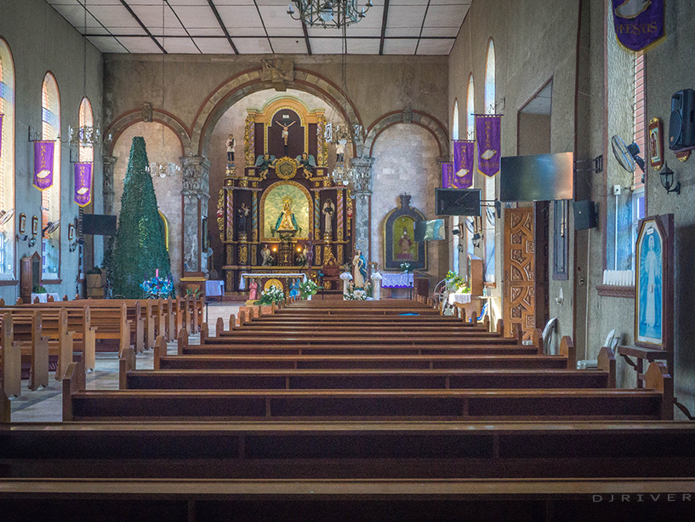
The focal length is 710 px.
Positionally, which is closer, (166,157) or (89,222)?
(89,222)

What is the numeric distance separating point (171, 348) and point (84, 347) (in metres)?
3.11

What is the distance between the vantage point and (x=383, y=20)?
1832cm

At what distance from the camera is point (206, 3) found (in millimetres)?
17099

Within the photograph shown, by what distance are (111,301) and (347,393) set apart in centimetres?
1099

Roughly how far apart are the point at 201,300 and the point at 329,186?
35.2 feet

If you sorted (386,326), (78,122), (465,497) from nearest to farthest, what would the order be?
(465,497) → (386,326) → (78,122)

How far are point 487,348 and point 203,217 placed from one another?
17.2 metres

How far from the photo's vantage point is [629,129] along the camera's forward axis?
780cm

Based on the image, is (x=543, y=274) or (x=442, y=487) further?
(x=543, y=274)

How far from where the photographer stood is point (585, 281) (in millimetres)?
8603

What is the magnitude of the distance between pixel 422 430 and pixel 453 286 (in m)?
13.9

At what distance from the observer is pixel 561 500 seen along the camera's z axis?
6.56 ft

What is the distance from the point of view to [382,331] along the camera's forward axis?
7.43m

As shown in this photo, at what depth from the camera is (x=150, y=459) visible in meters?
2.73

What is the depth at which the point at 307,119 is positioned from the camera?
2570 centimetres

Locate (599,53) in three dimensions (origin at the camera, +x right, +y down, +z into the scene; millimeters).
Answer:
(2911, -2399, 8127)

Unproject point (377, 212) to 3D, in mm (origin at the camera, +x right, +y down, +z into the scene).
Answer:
(916, -1489, 21664)

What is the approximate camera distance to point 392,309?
471 inches

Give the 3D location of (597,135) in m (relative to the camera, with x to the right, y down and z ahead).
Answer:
(2.94, -1.47, 8.25)

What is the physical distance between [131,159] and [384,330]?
1230 cm

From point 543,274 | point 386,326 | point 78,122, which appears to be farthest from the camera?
point 78,122

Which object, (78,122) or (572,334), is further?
(78,122)
